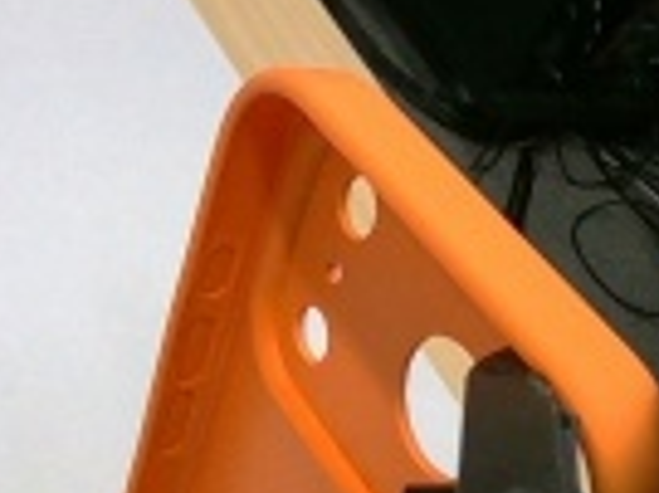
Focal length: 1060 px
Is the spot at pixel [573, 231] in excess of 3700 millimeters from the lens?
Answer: No
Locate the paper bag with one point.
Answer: No paper bag in this image
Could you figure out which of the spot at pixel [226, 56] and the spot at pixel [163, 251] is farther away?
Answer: spot at pixel [226, 56]
